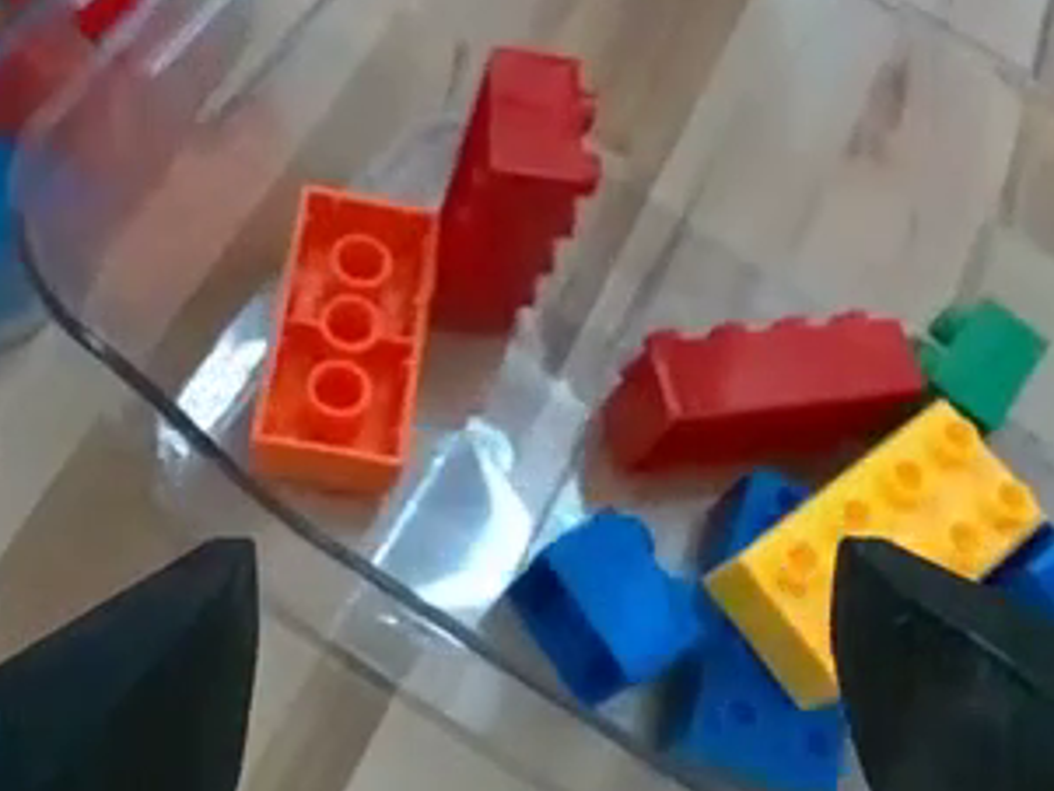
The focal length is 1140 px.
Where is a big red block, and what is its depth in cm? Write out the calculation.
Pixel: (737, 393)
Edges: (604, 409), (921, 374)
Size in the image = √((921 − 604)² + (409 − 374)²) = 319 px
Physical size ≈ 7.1 cm
Distance = focal length × physical size / size in the image = 1140 × 7.1 / 319 = 25.4 cm
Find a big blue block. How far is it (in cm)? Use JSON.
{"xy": [737, 726], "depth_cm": 22.9}
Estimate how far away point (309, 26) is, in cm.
31.3
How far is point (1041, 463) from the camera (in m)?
0.297
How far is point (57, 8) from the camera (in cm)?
22.1
